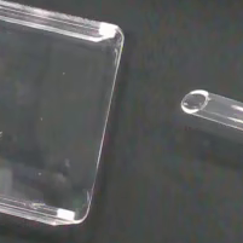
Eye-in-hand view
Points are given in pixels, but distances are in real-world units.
**How far is the point at 127,15 to the point at 192,49?**
approx. 3.4 centimeters

**How far away does the point at 192,49 sit from the point where this was shot?**
approx. 34.7 centimeters

**distance camera the point at 218,152**
approx. 32.7 centimeters

